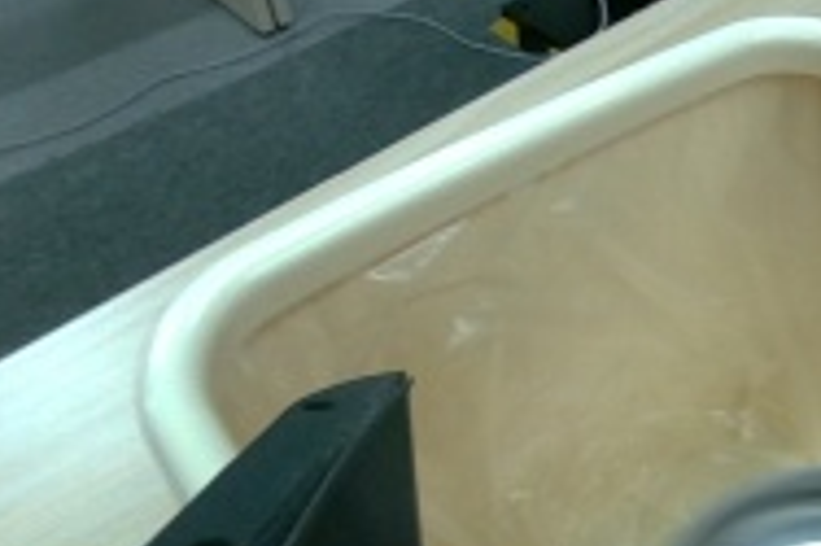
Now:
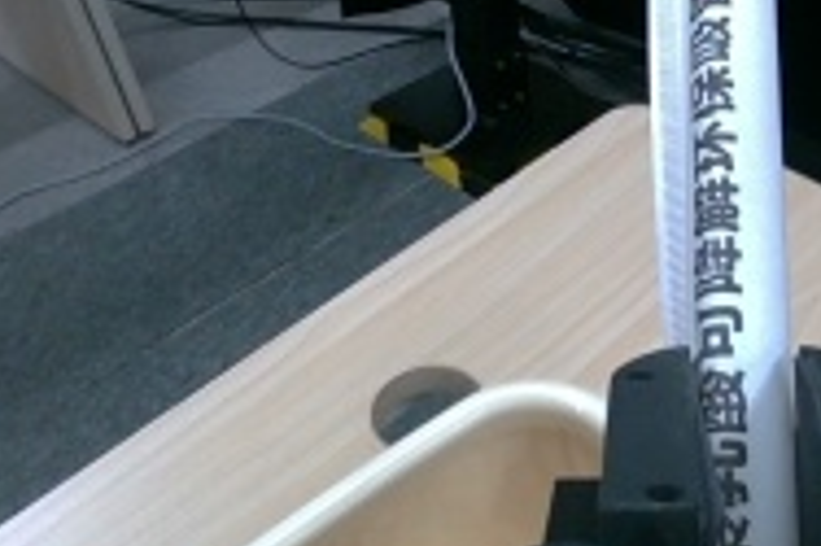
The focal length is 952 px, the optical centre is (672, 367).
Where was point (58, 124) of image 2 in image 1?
[202, 15]
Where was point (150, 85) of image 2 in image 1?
out of view
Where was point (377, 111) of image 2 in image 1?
[508, 14]
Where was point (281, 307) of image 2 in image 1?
hidden
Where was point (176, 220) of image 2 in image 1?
[310, 110]
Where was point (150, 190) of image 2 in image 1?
[286, 80]
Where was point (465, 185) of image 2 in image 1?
hidden
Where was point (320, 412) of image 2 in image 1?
hidden
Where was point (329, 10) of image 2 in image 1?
out of view
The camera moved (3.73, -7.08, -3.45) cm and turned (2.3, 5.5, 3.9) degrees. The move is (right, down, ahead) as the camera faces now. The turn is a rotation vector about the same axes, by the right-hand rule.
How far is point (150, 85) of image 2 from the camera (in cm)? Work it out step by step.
Same point in image 1: out of view, so can't triangulate
Estimated depth ≈ 169.3 cm
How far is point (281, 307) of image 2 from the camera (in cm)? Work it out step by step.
Same point in image 1: hidden, so can't triangulate
Estimated depth ≈ 135.9 cm
